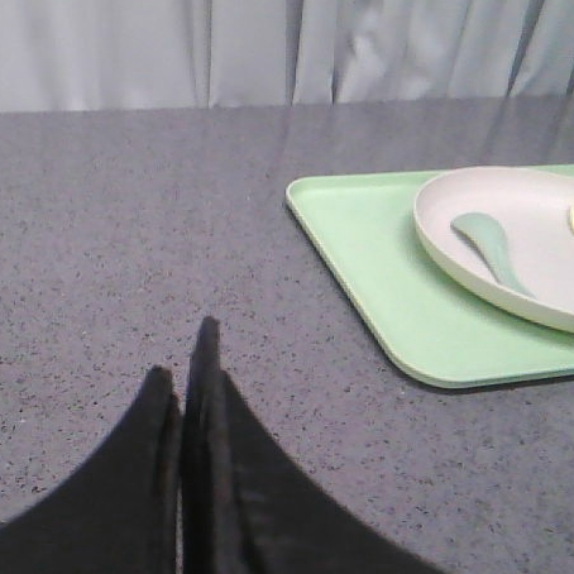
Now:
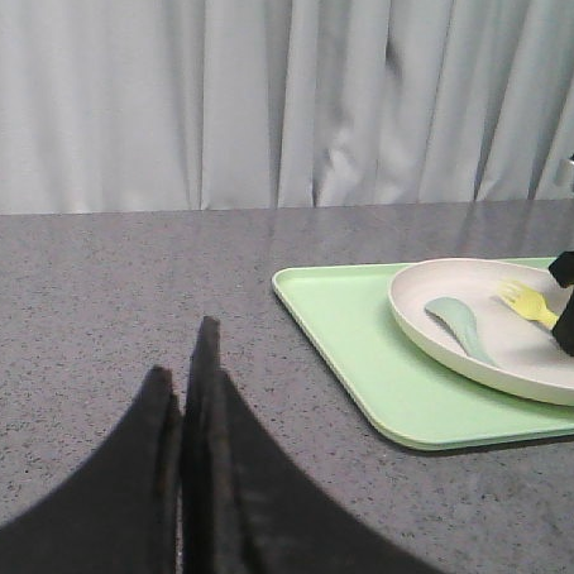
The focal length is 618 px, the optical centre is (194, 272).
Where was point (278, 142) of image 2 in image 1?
[296, 28]
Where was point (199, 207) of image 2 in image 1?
[206, 104]
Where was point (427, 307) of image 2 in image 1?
[455, 225]
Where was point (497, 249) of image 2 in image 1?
[531, 153]
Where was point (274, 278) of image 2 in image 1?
[288, 190]
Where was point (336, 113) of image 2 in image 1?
out of view
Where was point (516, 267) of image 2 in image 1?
[552, 177]
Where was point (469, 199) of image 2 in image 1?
[503, 93]
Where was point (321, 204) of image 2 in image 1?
[341, 99]
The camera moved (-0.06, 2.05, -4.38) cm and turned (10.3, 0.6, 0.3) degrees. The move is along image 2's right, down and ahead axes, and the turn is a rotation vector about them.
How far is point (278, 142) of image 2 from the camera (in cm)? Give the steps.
Same point in image 1: (296, 28)
Lens distortion: small
With the camera's turn undone = (296, 28) rotated by (-10.3, -0.6, -0.3) degrees = (283, 149)
Disparity in y = 149 - 142 = 7 px, too small to triangulate
Estimated depth ≈ 82.1 cm
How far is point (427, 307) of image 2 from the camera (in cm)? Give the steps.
Same point in image 1: (455, 225)
Lens distortion: small
With the camera's turn undone = (455, 225) rotated by (-10.3, -0.6, -0.3) degrees = (448, 335)
Disparity in y = 335 - 307 = 28 px
Pixels from centre = 335 - 272 = 63 px
Depth = (focal length × move down - pixels from centre × move ahead) / disparity = (618 × 2.05 - 63 × (-4.38)) / 28 = (1266.9 - (-275.94)) / 28 = 1542.84 / 28 = 55.1 cm
